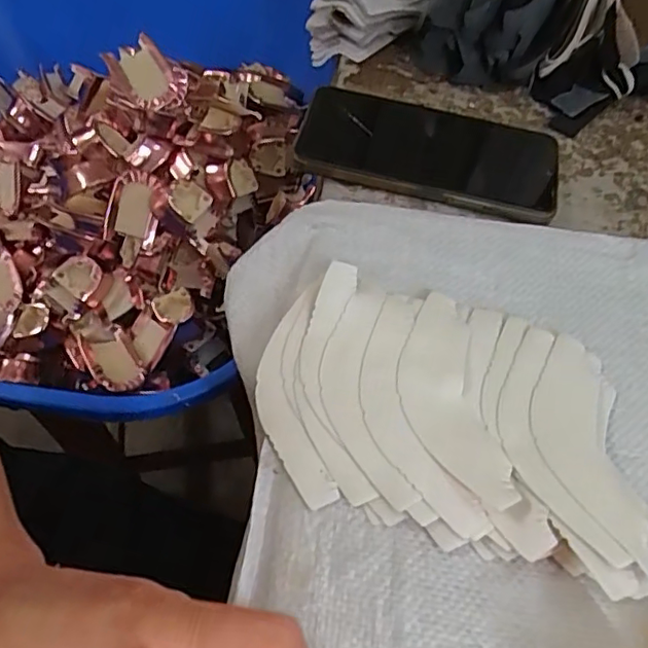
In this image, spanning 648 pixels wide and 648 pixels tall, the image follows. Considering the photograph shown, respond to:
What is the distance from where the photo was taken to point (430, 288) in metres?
0.323

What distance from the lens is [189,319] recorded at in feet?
1.516

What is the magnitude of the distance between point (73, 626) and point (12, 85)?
2.634 feet

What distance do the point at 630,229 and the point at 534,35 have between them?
0.510 ft

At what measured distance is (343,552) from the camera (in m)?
0.250

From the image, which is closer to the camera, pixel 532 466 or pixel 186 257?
pixel 532 466

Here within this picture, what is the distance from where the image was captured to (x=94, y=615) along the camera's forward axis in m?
0.146

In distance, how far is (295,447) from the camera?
0.883ft

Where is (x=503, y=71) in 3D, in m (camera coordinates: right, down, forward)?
(0.131, -0.185, 0.438)

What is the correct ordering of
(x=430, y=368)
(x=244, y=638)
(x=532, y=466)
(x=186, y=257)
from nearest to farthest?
(x=244, y=638)
(x=532, y=466)
(x=430, y=368)
(x=186, y=257)

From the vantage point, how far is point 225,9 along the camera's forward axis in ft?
2.612

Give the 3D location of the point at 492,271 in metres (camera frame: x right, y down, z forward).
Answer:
(0.094, -0.030, 0.336)

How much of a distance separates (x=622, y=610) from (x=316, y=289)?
199mm

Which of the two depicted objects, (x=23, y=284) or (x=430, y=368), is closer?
(x=430, y=368)

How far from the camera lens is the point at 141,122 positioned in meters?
0.447

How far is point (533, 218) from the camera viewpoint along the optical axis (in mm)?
356

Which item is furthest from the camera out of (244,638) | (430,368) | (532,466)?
(430,368)

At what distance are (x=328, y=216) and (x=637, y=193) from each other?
20.6 cm

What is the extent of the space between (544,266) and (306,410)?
0.163 metres

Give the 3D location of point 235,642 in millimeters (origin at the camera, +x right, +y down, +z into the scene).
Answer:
(-22, 79, 148)

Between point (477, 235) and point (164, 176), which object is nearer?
point (477, 235)

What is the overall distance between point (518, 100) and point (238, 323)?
26.7 centimetres

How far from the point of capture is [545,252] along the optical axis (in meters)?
0.345
